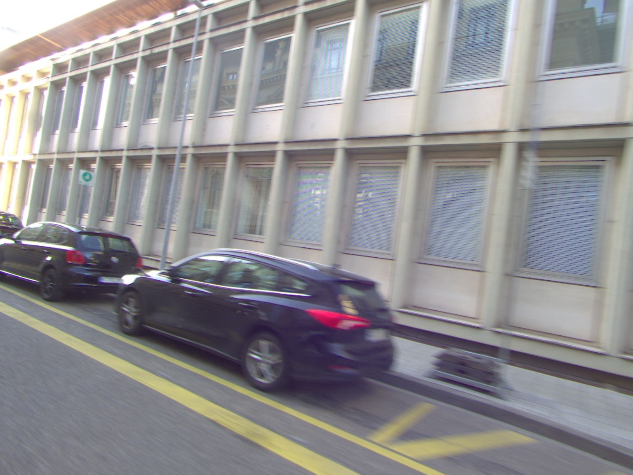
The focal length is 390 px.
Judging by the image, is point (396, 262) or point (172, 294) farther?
point (396, 262)

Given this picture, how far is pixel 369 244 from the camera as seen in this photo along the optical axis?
9244 mm

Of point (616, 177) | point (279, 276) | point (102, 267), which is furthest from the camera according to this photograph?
point (102, 267)

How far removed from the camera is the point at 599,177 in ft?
22.3

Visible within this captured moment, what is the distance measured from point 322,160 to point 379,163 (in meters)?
1.71

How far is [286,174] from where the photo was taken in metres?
10.9

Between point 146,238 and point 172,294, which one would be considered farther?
point 146,238

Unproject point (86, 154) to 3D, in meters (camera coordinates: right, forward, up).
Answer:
(-9.57, 16.97, 3.34)

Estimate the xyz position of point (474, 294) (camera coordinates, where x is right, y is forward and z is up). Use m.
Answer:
(3.20, 7.69, -1.11)

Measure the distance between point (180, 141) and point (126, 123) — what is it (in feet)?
15.1

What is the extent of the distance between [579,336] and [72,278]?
916 cm

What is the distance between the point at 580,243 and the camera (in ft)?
22.3

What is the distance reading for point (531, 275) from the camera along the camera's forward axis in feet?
23.5

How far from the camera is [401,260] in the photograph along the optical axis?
834 cm

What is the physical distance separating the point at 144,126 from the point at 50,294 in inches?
372

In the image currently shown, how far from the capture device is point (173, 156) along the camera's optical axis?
13.7 m

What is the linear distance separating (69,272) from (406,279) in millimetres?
6560

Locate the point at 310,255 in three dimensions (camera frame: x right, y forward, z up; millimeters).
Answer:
(-148, 10137, -464)

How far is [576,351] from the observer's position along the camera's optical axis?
633cm

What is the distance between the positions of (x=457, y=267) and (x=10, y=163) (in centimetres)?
2455

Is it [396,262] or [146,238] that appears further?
[146,238]

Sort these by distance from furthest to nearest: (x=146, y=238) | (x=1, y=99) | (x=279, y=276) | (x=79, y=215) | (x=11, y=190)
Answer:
1. (x=1, y=99)
2. (x=11, y=190)
3. (x=79, y=215)
4. (x=146, y=238)
5. (x=279, y=276)

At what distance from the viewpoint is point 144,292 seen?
5654mm
